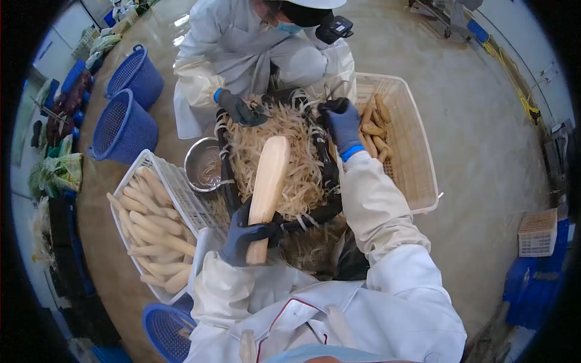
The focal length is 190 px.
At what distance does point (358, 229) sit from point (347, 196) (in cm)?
7.2

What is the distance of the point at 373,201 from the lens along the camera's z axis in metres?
0.321

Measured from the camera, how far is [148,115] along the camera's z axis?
0.943 metres

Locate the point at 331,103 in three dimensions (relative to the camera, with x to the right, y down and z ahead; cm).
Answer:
(8.1, -17.0, 40.8)

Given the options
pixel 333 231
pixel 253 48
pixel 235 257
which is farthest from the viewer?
pixel 333 231

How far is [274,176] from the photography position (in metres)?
0.342

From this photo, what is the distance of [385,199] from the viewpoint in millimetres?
307

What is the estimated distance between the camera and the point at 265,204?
1.099 ft

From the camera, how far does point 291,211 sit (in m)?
0.625

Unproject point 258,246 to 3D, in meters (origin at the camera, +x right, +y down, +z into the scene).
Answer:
(-0.069, 0.129, 0.317)

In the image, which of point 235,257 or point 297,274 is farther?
point 297,274

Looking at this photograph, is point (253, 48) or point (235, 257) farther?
point (253, 48)

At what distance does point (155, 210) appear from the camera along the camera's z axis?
22.02 inches

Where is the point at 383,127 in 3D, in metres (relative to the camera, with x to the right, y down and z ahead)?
(0.477, -0.268, 0.922)

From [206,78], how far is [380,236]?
602 millimetres

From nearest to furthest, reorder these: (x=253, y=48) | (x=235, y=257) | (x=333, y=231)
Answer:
1. (x=235, y=257)
2. (x=253, y=48)
3. (x=333, y=231)

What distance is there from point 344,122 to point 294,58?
377 millimetres

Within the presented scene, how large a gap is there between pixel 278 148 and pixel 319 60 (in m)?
0.421

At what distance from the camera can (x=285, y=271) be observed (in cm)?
56.6

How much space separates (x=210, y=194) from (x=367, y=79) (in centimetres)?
94.2

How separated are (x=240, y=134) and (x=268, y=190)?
0.406m

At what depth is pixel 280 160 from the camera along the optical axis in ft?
1.131

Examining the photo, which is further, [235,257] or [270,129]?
[270,129]
